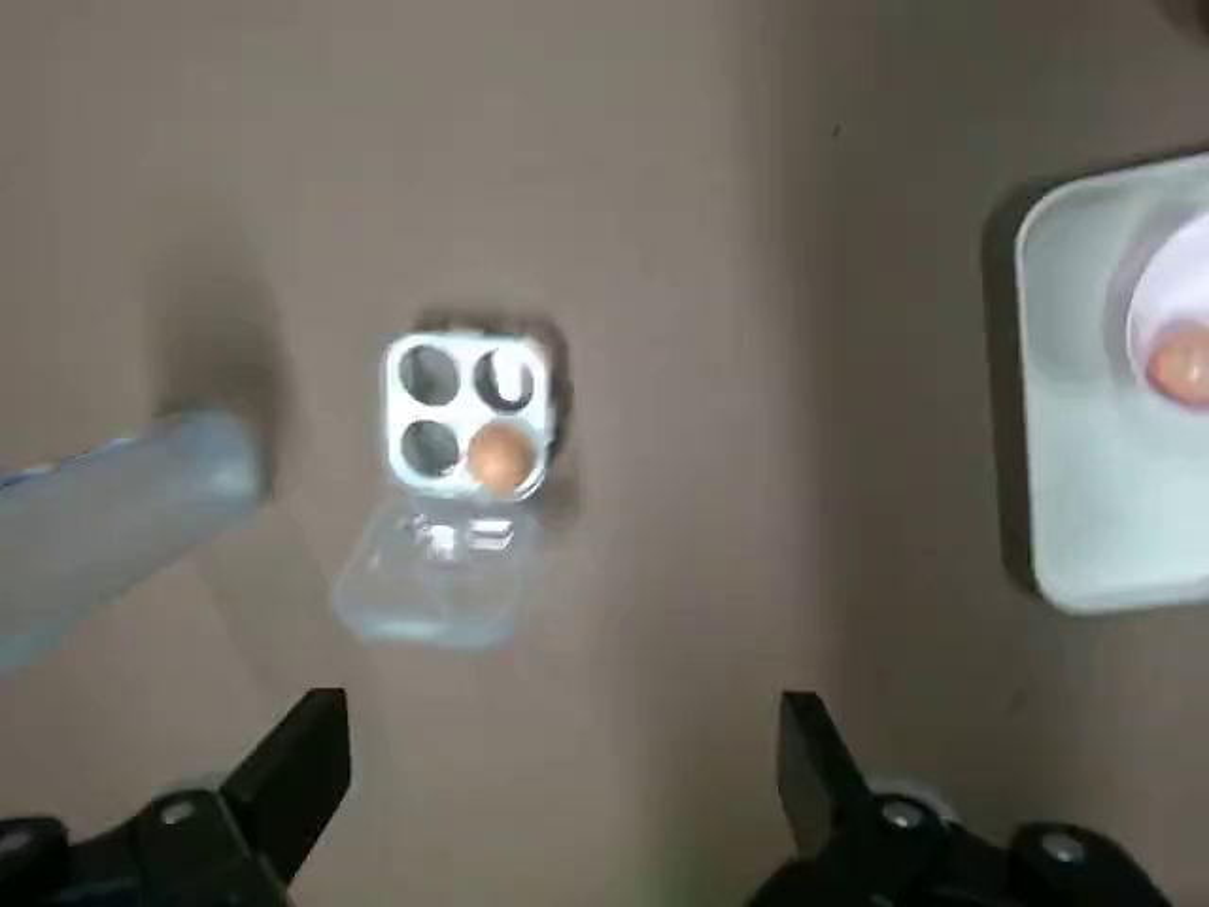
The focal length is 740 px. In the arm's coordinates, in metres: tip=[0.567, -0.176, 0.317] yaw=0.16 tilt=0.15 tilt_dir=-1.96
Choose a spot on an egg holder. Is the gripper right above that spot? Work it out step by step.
Egg holder: pixel (450, 382)
Spot straight below the gripper: (644, 412)
Gap right in the picture ≈ -0.123 m
Gap up in the picture ≈ 0.020 m
Picture right, in the arm's axes = (cos(yaw), sin(yaw)) = (cos(0.16), sin(0.16)) = (0.987, 0.159)
Picture up, in the arm's axes = (-sin(yaw), cos(yaw)) = (-0.159, 0.987)
Move = gap right × picture right + gap up × picture up = -0.123 × (0.987, 0.159) + 0.020 × (-0.159, 0.987) = (-0.125, 0.000) m
Target = tip + move = (0.567, -0.176) + (-0.125, 0.000) = (0.442, -0.176) m
Length of the move = √((-0.125)² + 0.000²) = 0.125 m
Lined up (within 0.02 m)? 0.125 ≥ 0.02, so no
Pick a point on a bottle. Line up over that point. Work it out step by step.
Bottle: pixel (95, 520)
Spot straight below the gripper: (644, 412)
Gap right in the picture ≈ -0.279 m
Gap up in the picture ≈ -0.035 m
Picture right, in the arm's axes = (cos(yaw), sin(yaw)) = (cos(0.16), sin(0.16)) = (0.987, 0.159)
Picture up, in the arm's axes = (-sin(yaw), cos(yaw)) = (-0.159, 0.987)
Move = gap right × picture right + gap up × picture up = -0.279 × (0.987, 0.159) + (-0.035) × (-0.159, 0.987) = (-0.270, -0.079) m
Target = tip + move = (0.567, -0.176) + (-0.270, -0.079) = (0.297, -0.255) m
Length of the move = √((-0.270)² + (-0.079)²) = 0.281 m
Lined up before the move (within 0.02 m)? 0.281 ≥ 0.02, so no
